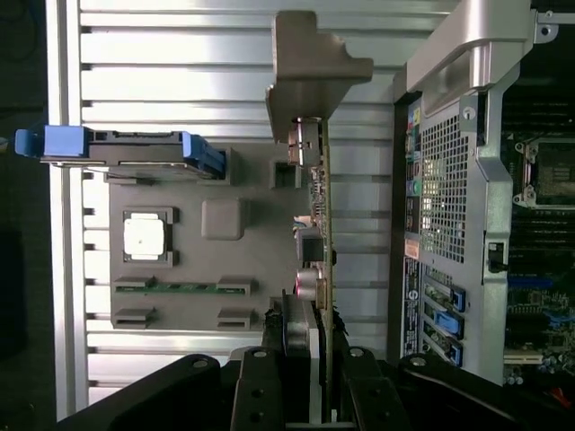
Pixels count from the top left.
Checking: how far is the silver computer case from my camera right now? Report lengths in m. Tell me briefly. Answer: Roughly 0.272 m.
